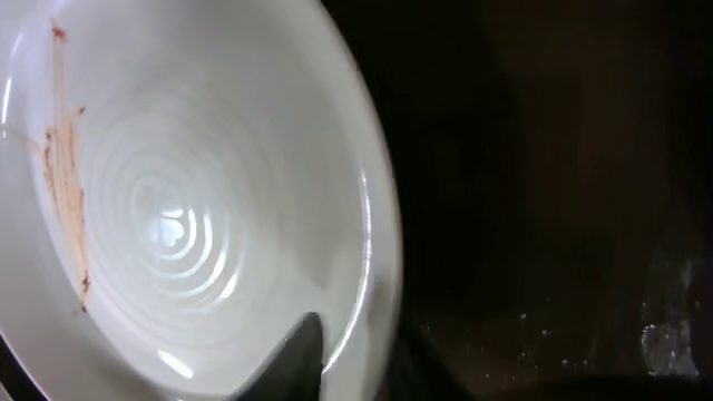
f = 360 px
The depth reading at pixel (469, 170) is 0.09m.
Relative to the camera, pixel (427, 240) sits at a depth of 0.10m.
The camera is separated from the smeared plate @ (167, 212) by 0.12m.
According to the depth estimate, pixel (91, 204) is 0.14m from the camera.
